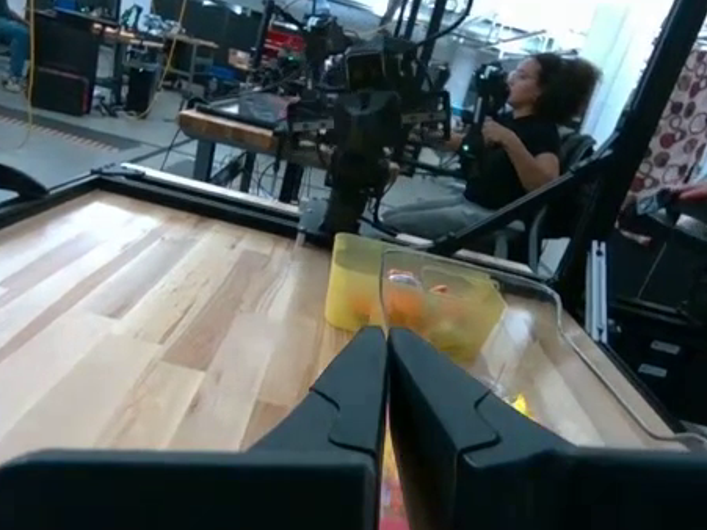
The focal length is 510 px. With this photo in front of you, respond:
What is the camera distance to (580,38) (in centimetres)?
444.9

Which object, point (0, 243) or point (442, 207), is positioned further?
point (442, 207)

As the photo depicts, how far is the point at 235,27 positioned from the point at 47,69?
1.843 meters

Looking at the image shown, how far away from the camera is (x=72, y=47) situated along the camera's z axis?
4.700 metres

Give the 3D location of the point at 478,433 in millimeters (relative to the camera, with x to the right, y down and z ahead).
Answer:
(16, 21, 64)

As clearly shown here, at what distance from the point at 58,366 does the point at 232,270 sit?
0.842ft

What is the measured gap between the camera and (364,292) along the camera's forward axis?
0.518 m

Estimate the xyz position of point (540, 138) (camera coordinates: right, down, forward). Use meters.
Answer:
(0.775, -0.526, 2.125)

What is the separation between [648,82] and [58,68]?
5.423 meters

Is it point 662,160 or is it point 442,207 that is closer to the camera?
point 442,207

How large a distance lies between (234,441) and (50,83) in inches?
219.42

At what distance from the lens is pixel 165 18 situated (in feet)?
15.556

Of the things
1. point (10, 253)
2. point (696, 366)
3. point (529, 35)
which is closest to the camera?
point (10, 253)

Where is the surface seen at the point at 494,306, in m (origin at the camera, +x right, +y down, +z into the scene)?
(0.142, 0.042, 0.517)

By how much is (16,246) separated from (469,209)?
1.945 metres

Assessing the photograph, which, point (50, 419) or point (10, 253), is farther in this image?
point (10, 253)

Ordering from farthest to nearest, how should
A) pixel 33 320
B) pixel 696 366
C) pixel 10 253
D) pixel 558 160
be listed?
pixel 558 160
pixel 696 366
pixel 10 253
pixel 33 320

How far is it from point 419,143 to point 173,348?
1.165 feet

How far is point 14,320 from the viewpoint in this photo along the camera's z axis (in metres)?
0.401

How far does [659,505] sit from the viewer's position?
3.7 cm

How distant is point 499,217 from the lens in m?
0.753

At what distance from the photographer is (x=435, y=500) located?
7.2 centimetres

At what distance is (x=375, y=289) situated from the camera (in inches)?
20.27
